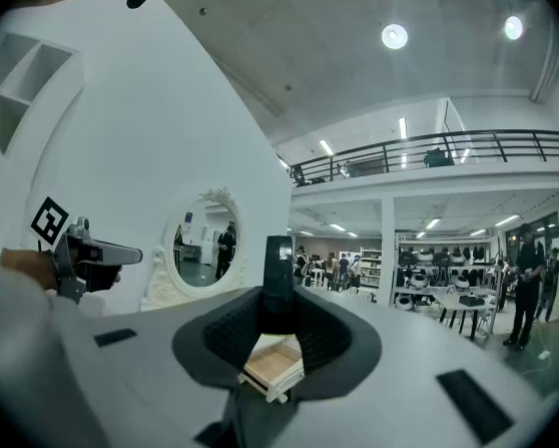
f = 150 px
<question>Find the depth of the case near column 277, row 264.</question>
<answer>11 centimeters</answer>
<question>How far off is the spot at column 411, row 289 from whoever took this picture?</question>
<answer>201 centimeters</answer>
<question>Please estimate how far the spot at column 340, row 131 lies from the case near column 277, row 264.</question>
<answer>539 centimeters</answer>
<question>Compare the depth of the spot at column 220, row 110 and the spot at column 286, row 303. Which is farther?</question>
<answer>the spot at column 220, row 110</answer>
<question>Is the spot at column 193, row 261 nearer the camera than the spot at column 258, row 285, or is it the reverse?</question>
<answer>the spot at column 193, row 261</answer>
